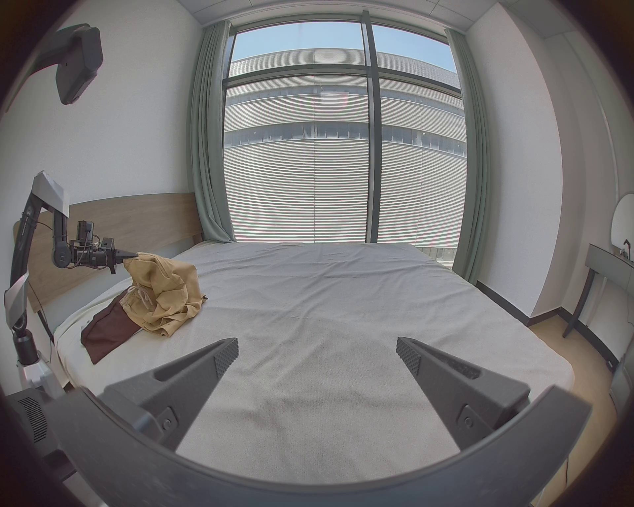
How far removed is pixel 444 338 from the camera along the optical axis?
0.39 metres

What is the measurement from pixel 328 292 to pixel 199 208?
4.519 ft

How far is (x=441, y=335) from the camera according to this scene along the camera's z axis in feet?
1.31

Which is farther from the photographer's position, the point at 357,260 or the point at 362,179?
the point at 362,179

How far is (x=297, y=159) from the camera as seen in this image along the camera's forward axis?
137.8 centimetres

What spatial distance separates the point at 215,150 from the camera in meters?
1.21

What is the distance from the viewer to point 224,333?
0.44 m

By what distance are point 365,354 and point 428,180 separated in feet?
5.18

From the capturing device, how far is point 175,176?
113.8cm

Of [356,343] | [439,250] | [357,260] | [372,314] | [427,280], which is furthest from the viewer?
[439,250]

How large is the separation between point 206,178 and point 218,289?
3.700ft

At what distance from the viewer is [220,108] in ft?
3.65

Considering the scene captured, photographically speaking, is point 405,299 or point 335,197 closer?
point 405,299

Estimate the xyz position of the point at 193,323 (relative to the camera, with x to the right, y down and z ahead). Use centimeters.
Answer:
(-40.5, 23.2, 46.4)

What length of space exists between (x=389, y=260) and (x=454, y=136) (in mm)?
1465

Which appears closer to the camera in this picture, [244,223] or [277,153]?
[277,153]

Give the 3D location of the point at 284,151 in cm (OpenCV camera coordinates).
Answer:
(-28.8, -89.5, 135.4)

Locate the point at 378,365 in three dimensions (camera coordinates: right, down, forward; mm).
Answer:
(143, 260, 339)

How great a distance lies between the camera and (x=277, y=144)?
1.34 meters

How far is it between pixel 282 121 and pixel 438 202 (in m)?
1.60

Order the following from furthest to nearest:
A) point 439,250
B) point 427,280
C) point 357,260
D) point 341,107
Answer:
1. point 439,250
2. point 341,107
3. point 357,260
4. point 427,280

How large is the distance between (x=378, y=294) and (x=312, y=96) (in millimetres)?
1705

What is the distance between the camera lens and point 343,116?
1274 mm
